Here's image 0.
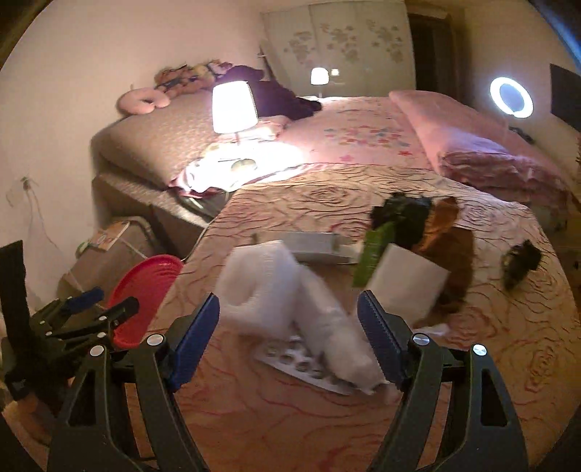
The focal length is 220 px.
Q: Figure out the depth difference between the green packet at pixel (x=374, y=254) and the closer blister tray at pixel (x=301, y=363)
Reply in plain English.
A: Around 3.0 cm, I think.
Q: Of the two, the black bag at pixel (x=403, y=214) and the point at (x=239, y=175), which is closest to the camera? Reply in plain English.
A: That's the black bag at pixel (x=403, y=214).
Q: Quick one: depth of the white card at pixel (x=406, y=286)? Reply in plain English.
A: Depth: 16.0 cm.
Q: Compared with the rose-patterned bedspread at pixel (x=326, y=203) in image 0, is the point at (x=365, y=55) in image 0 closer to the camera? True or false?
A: false
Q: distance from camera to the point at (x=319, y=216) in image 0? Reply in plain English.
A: It's about 31.3 cm away.
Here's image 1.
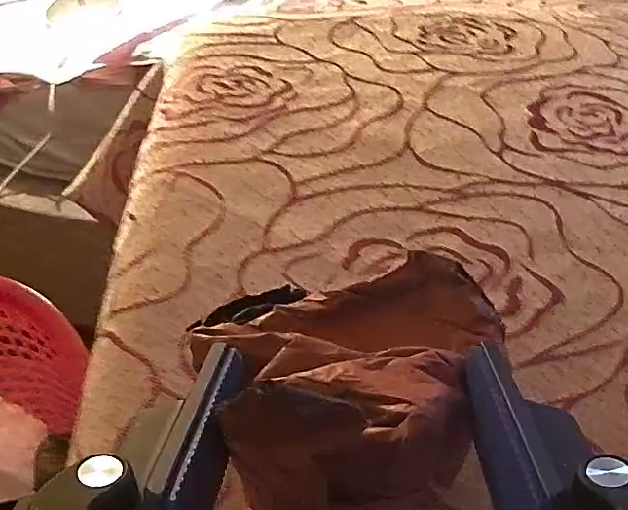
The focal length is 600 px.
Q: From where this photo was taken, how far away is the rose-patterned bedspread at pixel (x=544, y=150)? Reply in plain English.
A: Close to 25.8 cm.
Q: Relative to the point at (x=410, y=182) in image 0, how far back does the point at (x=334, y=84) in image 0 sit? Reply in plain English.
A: Around 243.3 cm deeper.
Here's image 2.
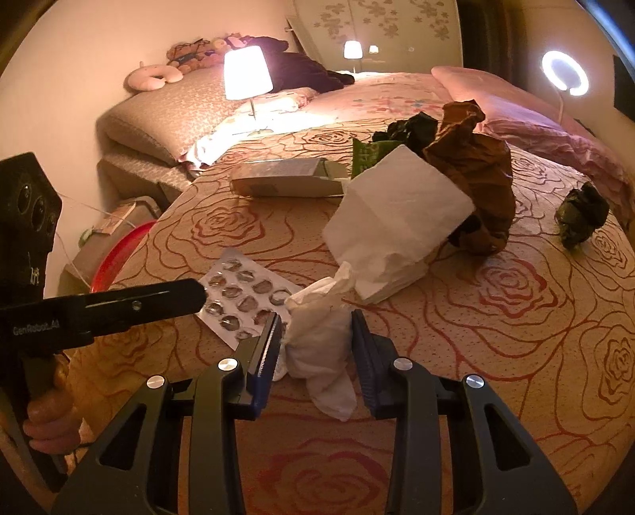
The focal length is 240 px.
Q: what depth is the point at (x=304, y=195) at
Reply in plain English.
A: 20.7 cm.
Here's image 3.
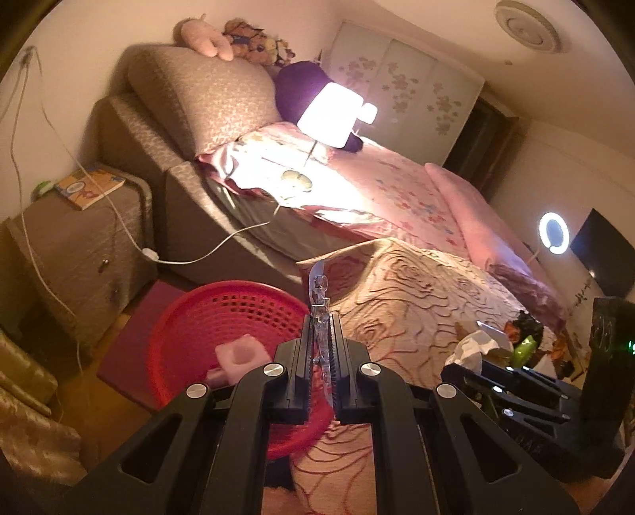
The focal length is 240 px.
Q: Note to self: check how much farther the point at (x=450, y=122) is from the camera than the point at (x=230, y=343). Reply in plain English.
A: 242.9 cm.
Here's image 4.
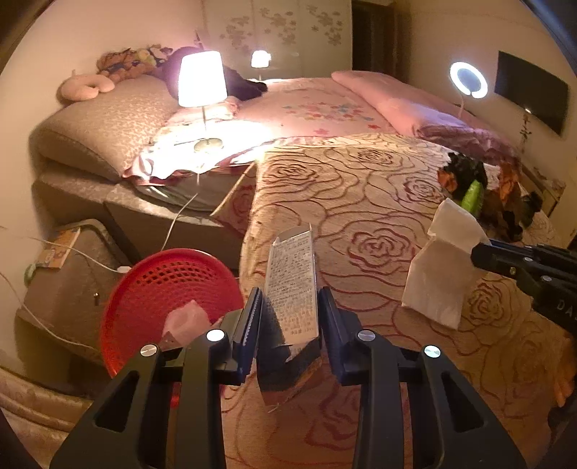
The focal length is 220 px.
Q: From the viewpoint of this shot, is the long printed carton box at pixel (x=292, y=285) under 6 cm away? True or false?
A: false
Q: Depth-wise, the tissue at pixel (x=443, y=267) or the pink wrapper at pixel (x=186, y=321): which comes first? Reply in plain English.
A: The tissue is in front.
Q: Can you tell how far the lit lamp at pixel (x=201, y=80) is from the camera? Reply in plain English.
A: Somewhere near 52.3 cm.
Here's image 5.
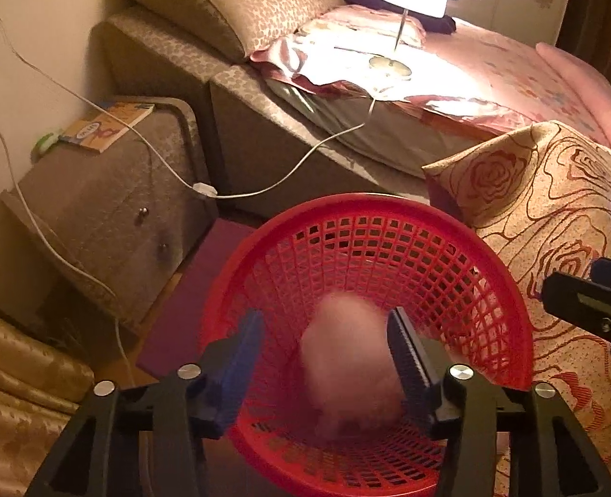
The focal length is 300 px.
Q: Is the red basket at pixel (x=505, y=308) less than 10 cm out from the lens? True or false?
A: false
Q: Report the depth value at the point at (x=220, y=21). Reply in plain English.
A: Around 53.7 cm.
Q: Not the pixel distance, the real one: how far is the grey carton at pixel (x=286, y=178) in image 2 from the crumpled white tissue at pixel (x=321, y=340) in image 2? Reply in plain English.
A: I'd say 13.7 cm.
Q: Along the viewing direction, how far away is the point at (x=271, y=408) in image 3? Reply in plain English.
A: The point at (x=271, y=408) in image 3 sits about 6.6 cm away.
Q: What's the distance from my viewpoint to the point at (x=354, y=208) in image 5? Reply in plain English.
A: That's 21.9 cm.
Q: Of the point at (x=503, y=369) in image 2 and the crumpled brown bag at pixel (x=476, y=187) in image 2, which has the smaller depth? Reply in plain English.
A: The point at (x=503, y=369) in image 2, I think.
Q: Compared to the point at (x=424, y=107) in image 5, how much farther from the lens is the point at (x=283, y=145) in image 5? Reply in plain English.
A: It's 10.6 cm deeper.
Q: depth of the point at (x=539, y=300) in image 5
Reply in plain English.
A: Approximately 15.8 cm.
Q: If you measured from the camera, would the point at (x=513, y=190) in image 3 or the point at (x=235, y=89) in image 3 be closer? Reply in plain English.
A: Closer: the point at (x=235, y=89) in image 3
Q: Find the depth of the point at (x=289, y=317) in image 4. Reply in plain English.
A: It's about 10.1 cm away.
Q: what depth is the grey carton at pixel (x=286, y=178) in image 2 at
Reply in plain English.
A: Around 19.1 cm.
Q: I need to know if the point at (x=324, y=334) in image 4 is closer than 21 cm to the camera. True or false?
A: true
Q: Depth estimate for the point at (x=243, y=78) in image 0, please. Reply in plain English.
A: Approximately 122.6 cm.
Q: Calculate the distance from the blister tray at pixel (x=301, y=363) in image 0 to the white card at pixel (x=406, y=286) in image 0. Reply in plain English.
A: Close to 10.9 cm.
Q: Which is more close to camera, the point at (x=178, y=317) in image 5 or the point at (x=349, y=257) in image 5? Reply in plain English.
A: That's the point at (x=349, y=257) in image 5.
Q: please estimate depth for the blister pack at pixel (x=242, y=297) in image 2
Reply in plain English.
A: It's about 15.3 cm away.
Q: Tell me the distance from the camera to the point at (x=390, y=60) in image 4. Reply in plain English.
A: Depth: 243.3 cm.
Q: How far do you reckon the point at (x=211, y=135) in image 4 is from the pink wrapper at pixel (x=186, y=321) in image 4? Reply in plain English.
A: They're about 75.7 cm apart.
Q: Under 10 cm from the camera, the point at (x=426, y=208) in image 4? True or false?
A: false
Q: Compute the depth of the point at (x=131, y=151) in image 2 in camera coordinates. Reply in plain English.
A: Somewhere near 79.2 cm.
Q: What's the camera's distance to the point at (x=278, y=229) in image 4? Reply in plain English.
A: About 21.1 cm from the camera.
